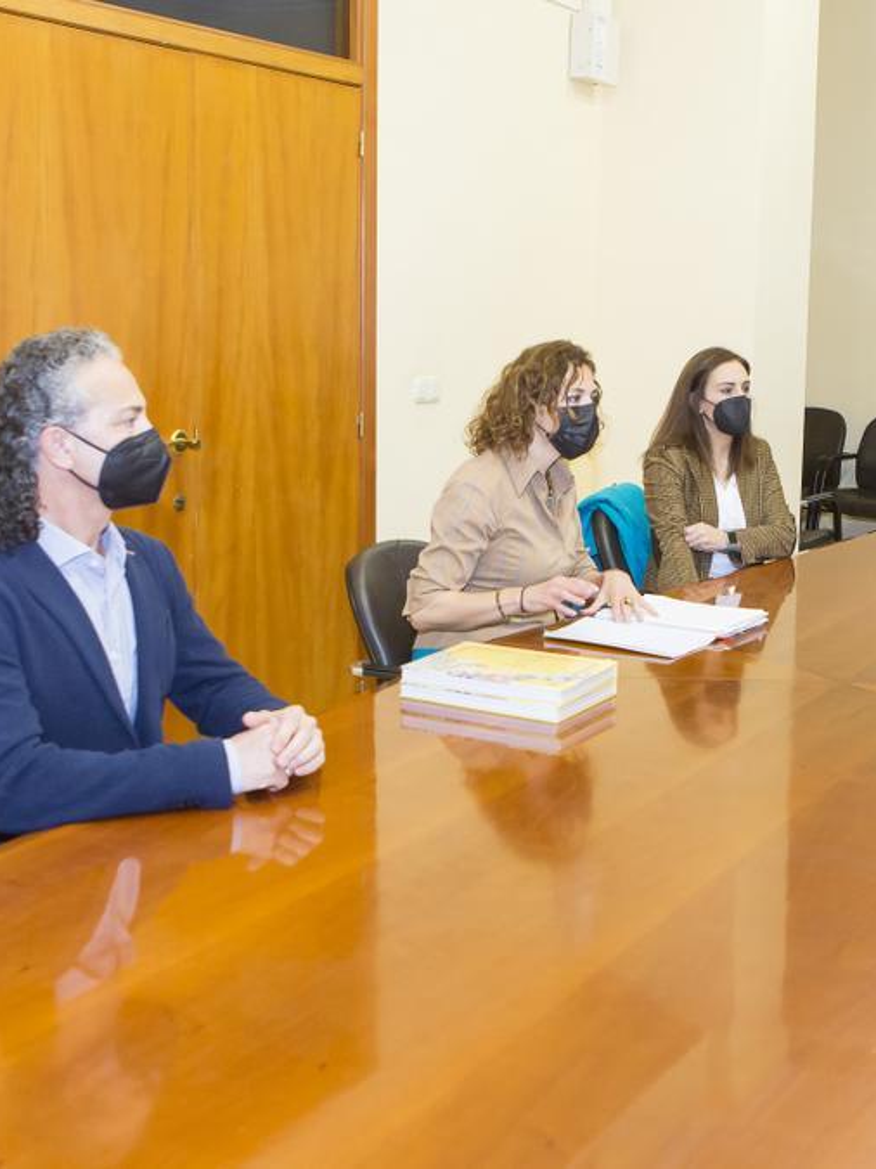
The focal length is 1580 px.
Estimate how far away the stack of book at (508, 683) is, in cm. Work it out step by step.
Edges: (401, 669), (615, 695)
True size ≈ 34.4 cm
Size in the image = sqrt((615 - 401)^2 + (695 - 669)^2) = 216 px
Distance from the camera = focal length * true size / size in the image = 1580 * 34.4 / 216 = 251.6 cm
